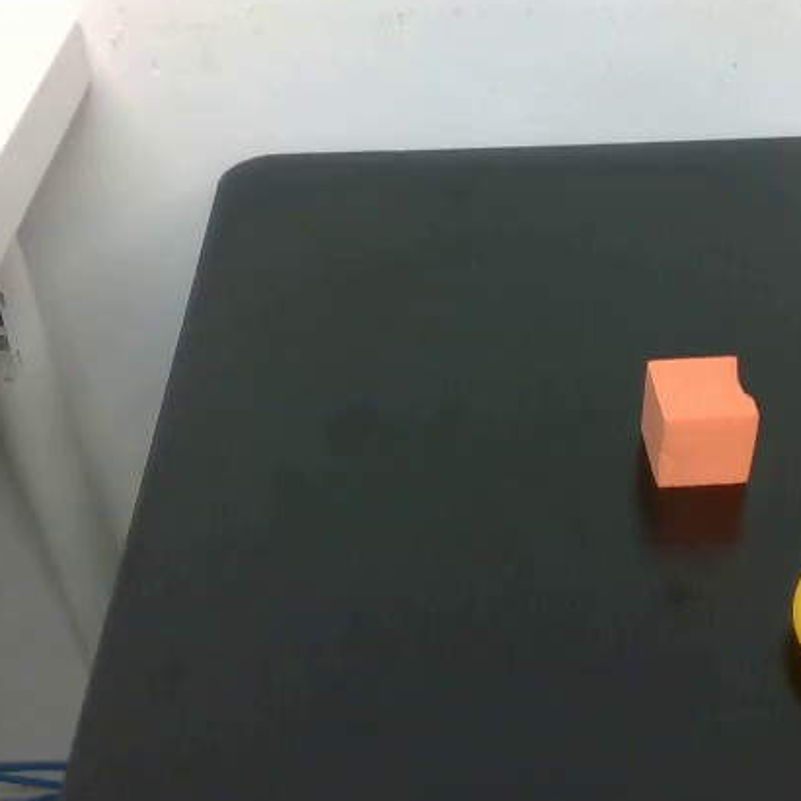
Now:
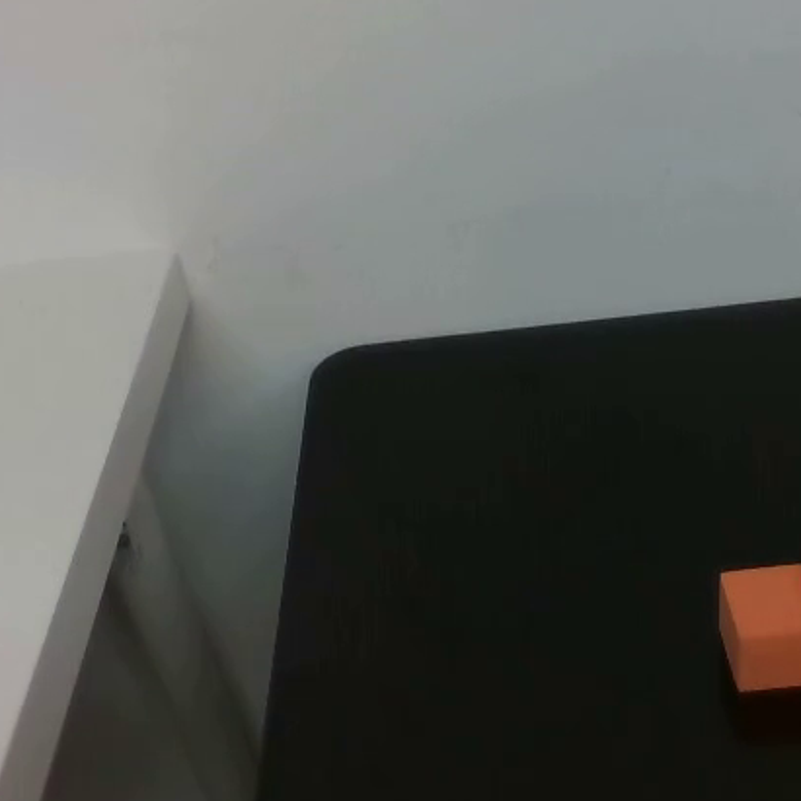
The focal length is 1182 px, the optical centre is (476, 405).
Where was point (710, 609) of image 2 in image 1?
[634, 412]
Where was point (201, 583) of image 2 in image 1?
[87, 414]
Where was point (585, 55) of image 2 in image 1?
out of view
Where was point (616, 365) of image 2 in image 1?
[550, 186]
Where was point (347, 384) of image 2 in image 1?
[257, 189]
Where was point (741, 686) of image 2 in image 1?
[661, 483]
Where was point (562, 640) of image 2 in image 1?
[473, 429]
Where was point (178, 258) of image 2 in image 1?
[80, 26]
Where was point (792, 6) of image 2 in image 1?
out of view
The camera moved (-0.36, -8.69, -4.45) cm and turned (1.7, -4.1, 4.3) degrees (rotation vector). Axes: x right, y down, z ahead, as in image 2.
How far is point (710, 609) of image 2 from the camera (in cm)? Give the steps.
Match in image 1: (634, 412)
Lens distortion: small
With the camera's turn undone = (634, 412) rotated by (-1.7, 4.1, -4.3) degrees = (723, 432)
Disparity in y = 432 − 609 = -177 px
Pixels from centre = 432 − 405 = 27 px
Depth = (focal length × move down − pixels from centre × move ahead) ÷ disparity = (1182 × (-8.69) − 27 × (-4.45)) ÷ (-177) = (-10271.58 − (-120.15)) ÷ (-177) = -10151.43 ÷ (-177) = 57.4 cm
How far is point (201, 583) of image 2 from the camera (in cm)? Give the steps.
Match in image 1: (87, 414)
Lens distortion: small
With the camera's turn undone = (87, 414) rotated by (-1.7, 4.1, -4.3) degrees = (181, 474)
Disparity in y = 474 − 583 = -109 px
Pixels from centre = 474 − 405 = 69 px
Depth = (focal length × move down − pixels from centre × move ahead) ÷ disparity = (1182 × (-8.69) − 69 × (-4.45)) ÷ (-109) = (-10271.58 − (-307.05)) ÷ (-109) = -9964.53 ÷ (-109) = 91.4 cm
